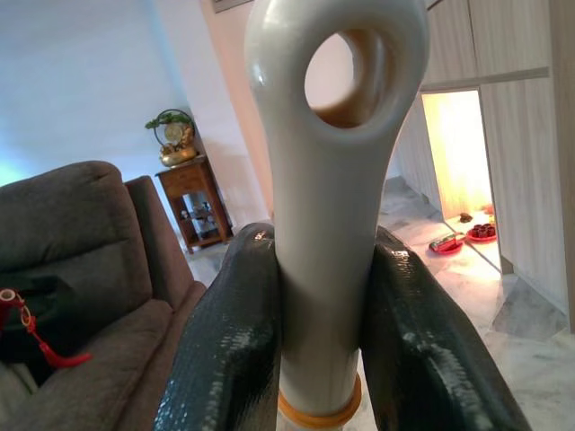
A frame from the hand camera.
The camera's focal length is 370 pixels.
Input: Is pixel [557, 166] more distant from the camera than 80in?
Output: no
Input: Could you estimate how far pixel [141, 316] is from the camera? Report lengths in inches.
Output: 35.0in from the camera.
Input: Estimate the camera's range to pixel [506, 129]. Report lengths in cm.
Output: It's 115.5cm away.
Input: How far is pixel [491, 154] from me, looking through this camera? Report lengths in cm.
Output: Its depth is about 129.6cm.
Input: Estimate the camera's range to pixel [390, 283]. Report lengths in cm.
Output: Around 7.0cm.
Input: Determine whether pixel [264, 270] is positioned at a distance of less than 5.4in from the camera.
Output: yes
